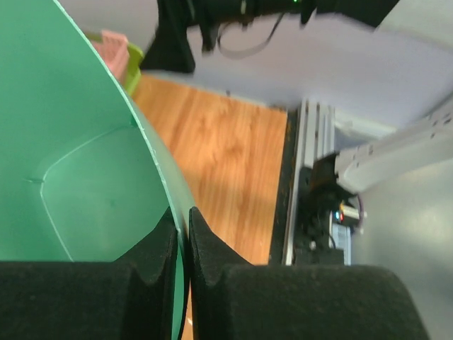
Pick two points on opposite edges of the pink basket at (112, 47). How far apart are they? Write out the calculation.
Physical size ≈ 9.4 cm
Edge pixels: (102, 30), (126, 65)
Size in pixels = √((126 - 102)² + (65 - 30)²) = 42 px
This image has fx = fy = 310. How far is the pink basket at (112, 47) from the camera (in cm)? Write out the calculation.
Depth = focal length · physical size / size in pixels = 310 · 9.4 / 42 = 69.4 cm
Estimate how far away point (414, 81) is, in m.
0.691
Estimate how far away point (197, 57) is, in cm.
78.8
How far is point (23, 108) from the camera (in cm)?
23.1
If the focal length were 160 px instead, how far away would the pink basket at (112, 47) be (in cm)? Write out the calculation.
Depth = focal length · physical size / size in pixels = 160 · 9.4 / 42 = 35.8 cm
